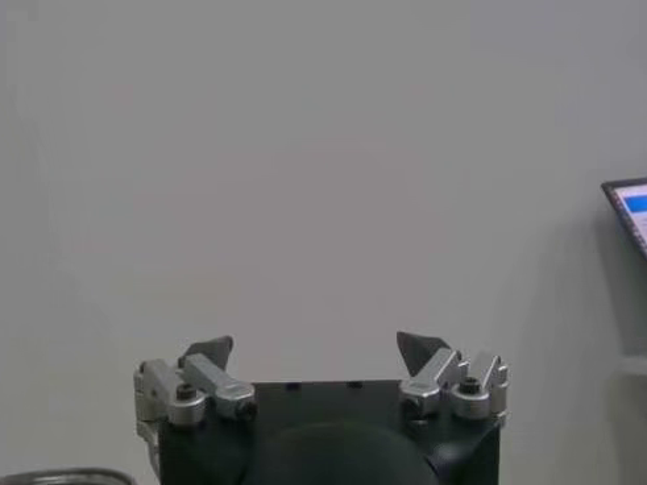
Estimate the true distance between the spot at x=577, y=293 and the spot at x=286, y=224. Measured point to point, the spot at x=577, y=293 and the spot at x=286, y=224 are 15.8 inches apart.
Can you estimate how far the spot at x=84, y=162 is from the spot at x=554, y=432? A string stretched from the spot at x=554, y=432 to the spot at x=84, y=162 would measure 28.8 inches.
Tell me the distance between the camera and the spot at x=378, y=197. The picture puts the spot at x=378, y=197 at a depth of 23.7 inches.
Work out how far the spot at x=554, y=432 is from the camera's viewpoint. From the viewpoint of this photo, the spot at x=554, y=432 is 21.7 inches away.
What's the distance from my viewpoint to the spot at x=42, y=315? As far as I can tell, the spot at x=42, y=315 is 22.8 inches from the camera.
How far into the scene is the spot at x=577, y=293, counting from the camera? Measured from the camera, the spot at x=577, y=293 is 23.2 inches away.
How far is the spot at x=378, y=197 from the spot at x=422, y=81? The straight-line distance between the spot at x=378, y=197 and the spot at x=422, y=81 is 7.4 inches.
